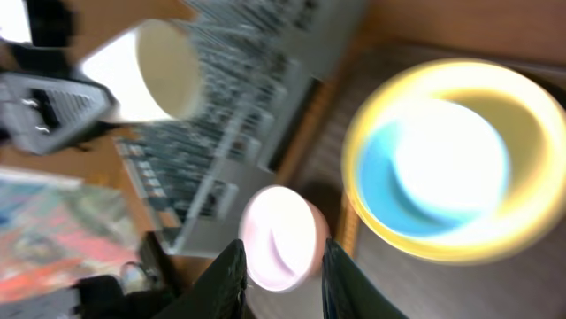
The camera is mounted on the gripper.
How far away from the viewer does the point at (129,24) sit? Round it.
about 74 cm

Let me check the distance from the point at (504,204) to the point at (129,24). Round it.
about 86 cm

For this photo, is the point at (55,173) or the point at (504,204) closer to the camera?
the point at (504,204)

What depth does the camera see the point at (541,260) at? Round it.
about 22 cm

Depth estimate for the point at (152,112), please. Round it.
about 22 cm

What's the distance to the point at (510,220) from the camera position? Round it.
about 23 cm

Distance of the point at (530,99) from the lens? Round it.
about 23 cm

